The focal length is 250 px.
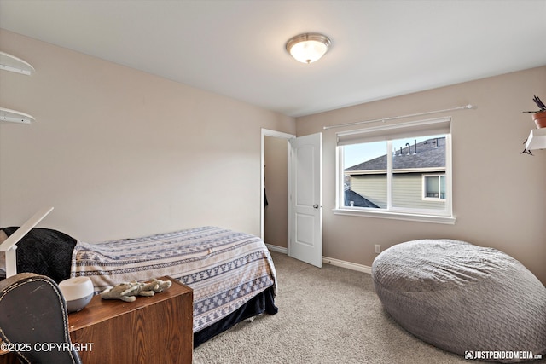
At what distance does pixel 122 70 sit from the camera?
2502mm

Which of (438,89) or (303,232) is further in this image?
(303,232)

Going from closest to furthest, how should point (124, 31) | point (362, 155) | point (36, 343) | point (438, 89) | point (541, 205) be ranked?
point (36, 343)
point (124, 31)
point (541, 205)
point (438, 89)
point (362, 155)

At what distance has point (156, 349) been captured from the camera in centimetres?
132

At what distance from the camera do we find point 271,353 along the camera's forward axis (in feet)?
6.31

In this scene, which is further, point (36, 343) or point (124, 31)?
point (124, 31)

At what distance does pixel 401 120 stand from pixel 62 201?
12.7ft

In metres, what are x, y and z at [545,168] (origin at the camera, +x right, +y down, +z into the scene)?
(2.70, -0.14, 2.49)

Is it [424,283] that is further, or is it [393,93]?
[393,93]

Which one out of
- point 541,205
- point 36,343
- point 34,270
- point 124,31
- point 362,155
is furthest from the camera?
point 362,155

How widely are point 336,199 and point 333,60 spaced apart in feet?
7.21

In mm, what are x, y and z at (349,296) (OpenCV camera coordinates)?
(874, 1308, 2873)

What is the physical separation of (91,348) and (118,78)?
7.67 feet

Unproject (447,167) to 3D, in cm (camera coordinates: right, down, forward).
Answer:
(215, -18, 309)

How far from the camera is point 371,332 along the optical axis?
2.18 m

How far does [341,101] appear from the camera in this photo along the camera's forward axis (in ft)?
12.0

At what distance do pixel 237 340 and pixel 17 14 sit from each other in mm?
2914

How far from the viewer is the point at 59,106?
84.5 inches

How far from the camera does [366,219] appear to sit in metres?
3.67

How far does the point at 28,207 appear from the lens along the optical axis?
200 cm

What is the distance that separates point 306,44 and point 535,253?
10.1ft

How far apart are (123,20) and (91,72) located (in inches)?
31.4

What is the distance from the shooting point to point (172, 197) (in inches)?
114
